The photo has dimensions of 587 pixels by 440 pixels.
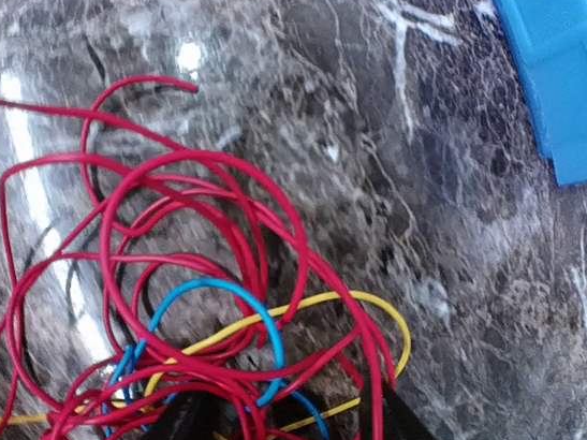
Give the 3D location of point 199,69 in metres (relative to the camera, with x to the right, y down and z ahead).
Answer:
(-0.029, -0.046, 0.104)

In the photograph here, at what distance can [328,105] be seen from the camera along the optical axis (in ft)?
0.36

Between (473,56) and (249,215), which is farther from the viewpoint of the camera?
(473,56)

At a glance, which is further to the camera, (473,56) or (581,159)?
(473,56)

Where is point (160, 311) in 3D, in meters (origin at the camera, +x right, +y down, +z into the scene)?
(-0.036, 0.025, 0.093)

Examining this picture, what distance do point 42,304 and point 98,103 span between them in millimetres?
64

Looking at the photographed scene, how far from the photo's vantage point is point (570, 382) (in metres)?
0.12

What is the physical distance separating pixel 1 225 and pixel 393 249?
0.12m

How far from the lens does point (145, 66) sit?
101 mm

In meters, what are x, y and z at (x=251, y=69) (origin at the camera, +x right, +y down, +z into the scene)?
(-0.013, -0.046, 0.106)

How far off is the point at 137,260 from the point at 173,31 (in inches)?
2.85

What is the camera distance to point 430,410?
10.6cm

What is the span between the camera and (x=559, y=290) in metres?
0.12

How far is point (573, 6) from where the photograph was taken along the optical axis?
0.234 ft

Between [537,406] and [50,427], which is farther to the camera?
[537,406]

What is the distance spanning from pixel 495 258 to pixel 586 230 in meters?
0.06

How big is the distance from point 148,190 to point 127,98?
0.03 meters

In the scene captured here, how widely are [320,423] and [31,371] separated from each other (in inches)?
3.62

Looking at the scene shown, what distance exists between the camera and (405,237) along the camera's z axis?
0.11 meters

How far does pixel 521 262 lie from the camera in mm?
115

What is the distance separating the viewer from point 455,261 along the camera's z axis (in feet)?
0.36
